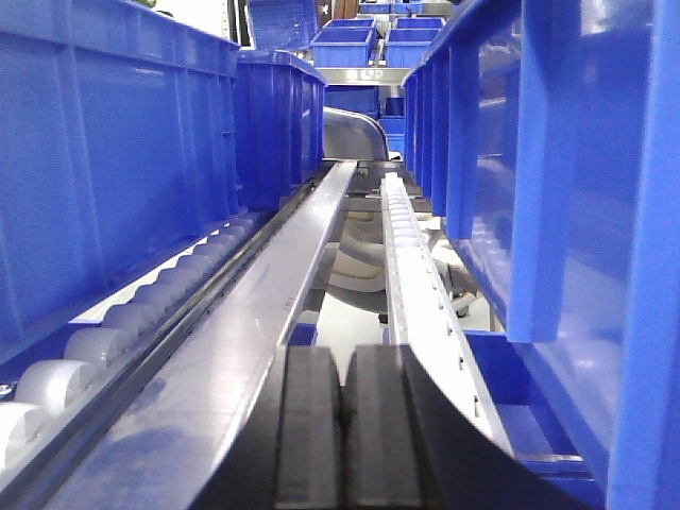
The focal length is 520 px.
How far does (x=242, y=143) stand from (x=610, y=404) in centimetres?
48.1

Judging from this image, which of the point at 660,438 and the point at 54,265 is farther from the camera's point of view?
the point at 54,265

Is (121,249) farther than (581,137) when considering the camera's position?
Yes

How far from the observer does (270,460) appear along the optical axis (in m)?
0.073

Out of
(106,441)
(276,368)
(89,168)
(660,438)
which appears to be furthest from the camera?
(89,168)

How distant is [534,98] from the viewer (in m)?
0.207

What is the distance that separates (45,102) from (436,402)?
237 millimetres

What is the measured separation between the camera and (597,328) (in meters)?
0.190

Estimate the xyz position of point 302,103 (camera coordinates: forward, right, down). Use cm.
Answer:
(72.5, -5.1, -18.5)

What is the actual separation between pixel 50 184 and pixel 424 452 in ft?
0.791

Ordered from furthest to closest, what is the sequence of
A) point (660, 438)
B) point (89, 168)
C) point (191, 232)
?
point (191, 232), point (89, 168), point (660, 438)

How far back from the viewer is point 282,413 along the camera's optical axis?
3.25 inches

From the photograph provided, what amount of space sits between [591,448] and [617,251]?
70 mm

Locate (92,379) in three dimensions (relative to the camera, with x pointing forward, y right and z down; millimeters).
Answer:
(247, -115, 67)

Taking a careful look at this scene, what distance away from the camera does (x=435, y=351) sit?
0.970 ft

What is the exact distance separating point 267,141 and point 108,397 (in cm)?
40.5

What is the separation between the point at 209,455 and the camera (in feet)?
0.619

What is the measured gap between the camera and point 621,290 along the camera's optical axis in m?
0.174

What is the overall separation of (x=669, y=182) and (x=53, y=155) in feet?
0.825

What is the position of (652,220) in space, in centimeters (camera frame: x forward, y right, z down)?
(13.0, 7.7, -0.4)

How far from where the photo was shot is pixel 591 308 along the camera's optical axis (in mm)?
195

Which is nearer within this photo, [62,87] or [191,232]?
[62,87]

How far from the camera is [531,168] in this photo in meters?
0.211
